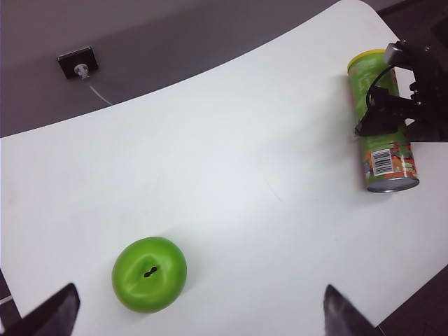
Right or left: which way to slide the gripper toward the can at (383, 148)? right
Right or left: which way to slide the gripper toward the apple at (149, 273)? left
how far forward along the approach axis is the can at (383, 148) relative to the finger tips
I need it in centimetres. approx. 32.6 centimeters
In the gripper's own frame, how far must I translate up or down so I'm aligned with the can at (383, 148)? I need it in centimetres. 10.5 centimeters down
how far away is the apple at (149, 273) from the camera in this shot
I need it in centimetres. approx. 33.4 centimeters
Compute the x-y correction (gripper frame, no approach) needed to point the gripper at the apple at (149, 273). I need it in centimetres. 7.7 centimeters left, then 17.9 centimeters down
